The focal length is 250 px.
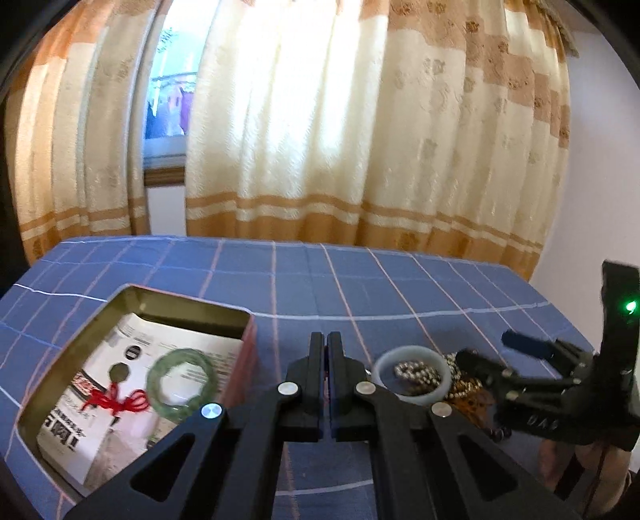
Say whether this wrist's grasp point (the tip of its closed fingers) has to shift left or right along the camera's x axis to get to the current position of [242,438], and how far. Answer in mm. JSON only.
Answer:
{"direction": "left", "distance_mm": 21}

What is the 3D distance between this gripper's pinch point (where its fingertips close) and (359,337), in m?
0.139

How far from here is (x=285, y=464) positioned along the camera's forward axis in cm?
13.0

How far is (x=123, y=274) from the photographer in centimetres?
27.2

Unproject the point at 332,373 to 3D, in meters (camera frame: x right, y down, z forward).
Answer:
(0.004, 0.037, 0.088)

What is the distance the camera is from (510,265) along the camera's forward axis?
1041mm

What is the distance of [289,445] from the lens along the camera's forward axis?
0.144 metres

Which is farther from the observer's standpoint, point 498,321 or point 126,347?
point 498,321

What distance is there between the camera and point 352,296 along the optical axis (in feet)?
1.070

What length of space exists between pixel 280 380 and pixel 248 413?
0.136m

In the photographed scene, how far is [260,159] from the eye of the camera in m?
0.615

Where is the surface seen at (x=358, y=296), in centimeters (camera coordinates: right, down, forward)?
(4.8, 2.7, 32.8)

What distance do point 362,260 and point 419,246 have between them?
512 mm

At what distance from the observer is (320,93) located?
571mm

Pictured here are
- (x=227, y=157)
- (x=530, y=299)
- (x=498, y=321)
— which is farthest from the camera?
(x=227, y=157)

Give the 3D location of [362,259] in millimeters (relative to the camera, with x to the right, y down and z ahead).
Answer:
(70, -29, 429)

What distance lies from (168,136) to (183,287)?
2.426 feet

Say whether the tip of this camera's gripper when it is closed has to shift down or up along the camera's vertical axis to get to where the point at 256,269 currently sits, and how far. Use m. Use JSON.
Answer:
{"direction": "up", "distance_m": 0.045}

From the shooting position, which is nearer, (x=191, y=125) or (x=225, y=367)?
(x=225, y=367)

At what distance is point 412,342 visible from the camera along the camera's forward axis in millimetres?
261

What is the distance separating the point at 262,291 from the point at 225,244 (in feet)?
0.465

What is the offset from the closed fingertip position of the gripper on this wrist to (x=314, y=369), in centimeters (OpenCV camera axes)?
(-0.3, 0.1, -4.0)

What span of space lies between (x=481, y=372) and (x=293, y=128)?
69.4 centimetres

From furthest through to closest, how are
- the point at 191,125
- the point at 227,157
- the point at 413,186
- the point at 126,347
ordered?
1. the point at 413,186
2. the point at 227,157
3. the point at 191,125
4. the point at 126,347

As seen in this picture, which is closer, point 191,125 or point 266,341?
point 266,341

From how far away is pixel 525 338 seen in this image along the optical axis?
0.173 metres

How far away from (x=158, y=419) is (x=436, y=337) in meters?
0.302
